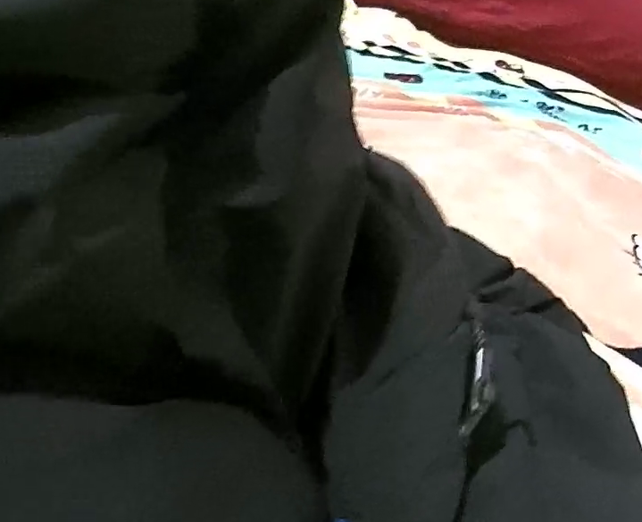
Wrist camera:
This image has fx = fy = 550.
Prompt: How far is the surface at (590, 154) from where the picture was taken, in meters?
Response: around 0.800 m

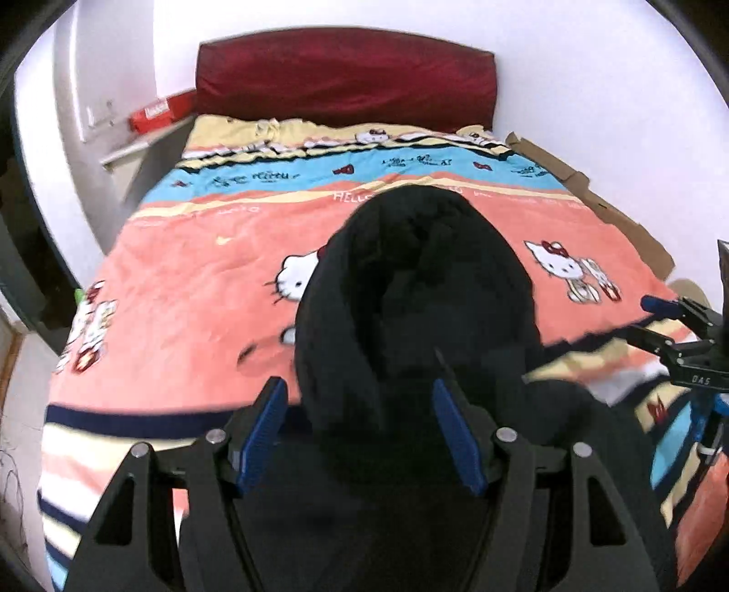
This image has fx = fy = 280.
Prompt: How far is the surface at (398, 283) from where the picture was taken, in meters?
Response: around 0.326 m

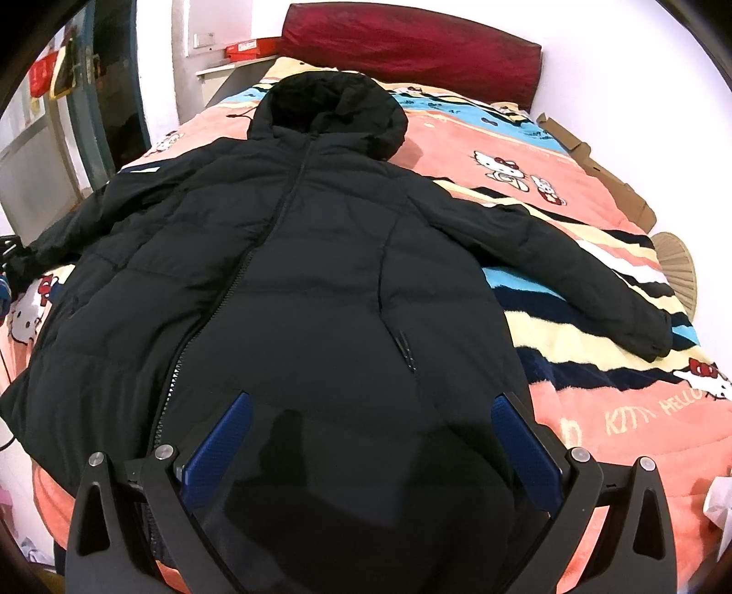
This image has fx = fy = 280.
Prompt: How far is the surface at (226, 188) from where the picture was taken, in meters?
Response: around 0.332 m

